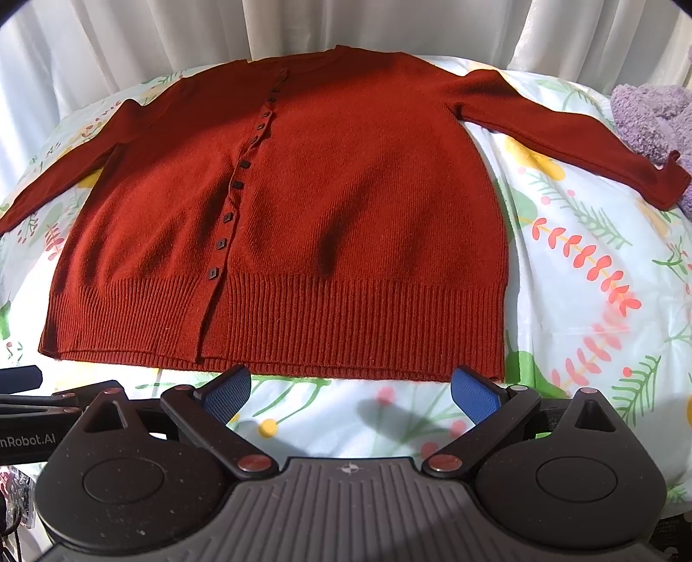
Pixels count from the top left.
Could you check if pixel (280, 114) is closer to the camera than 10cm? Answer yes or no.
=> No
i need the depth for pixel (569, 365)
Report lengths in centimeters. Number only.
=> 17.8
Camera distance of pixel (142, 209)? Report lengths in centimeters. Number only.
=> 26.5
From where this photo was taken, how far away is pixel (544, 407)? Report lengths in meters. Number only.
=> 0.077
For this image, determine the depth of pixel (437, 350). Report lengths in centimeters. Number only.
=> 18.8
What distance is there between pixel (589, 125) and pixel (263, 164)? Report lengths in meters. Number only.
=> 0.407
